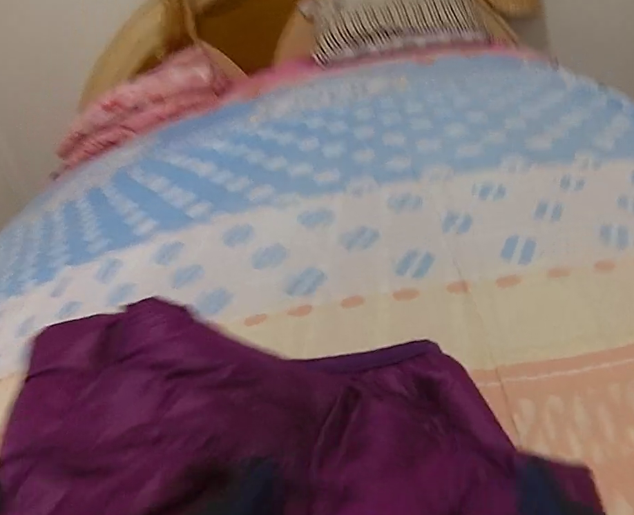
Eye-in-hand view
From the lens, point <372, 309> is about 24.0 cm away.
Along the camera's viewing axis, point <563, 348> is 17.7 cm out.
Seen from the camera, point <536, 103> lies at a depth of 51.4 cm.
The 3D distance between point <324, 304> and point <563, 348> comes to 14.0 cm.
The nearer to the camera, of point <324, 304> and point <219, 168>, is point <324, 304>.
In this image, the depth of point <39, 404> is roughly 16.4 cm.
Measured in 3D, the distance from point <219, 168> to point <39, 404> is 43.5 cm.
